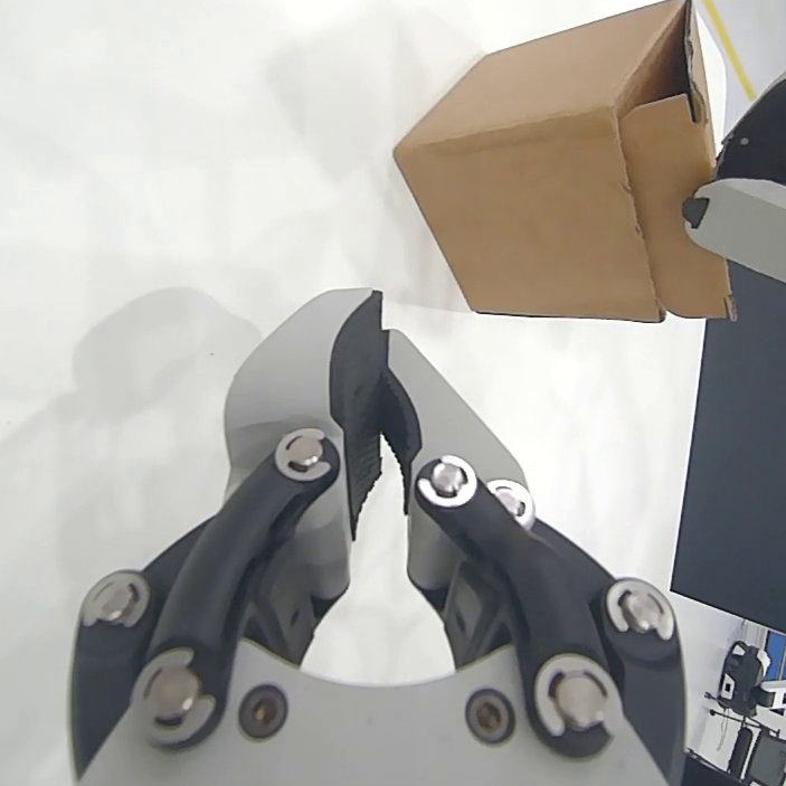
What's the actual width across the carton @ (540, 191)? 0.095m
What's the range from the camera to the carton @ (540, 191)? 0.168m
